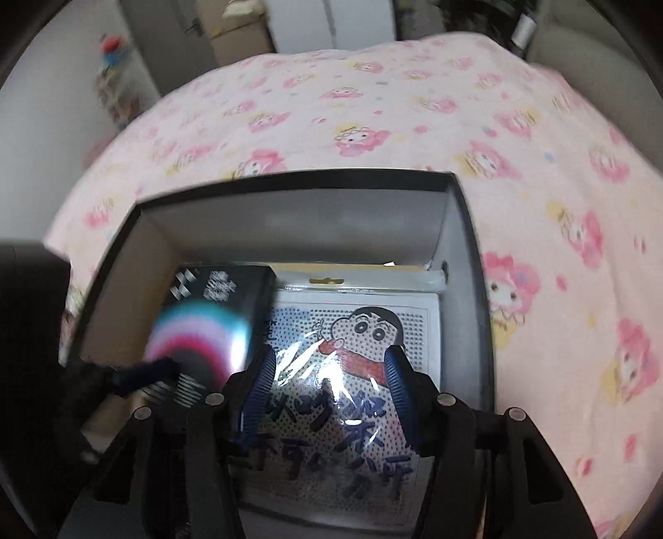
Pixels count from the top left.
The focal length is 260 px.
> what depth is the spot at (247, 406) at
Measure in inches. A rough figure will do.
3
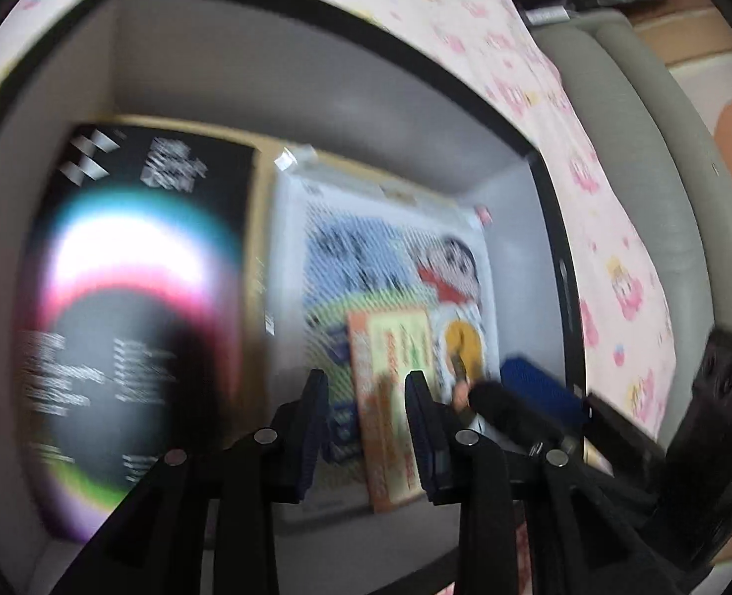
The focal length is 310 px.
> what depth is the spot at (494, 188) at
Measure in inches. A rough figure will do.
10
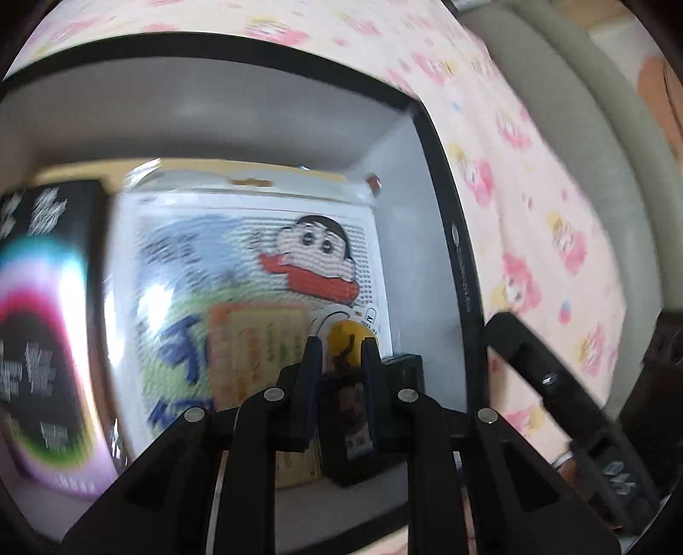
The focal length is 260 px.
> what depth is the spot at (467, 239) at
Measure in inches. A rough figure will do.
5
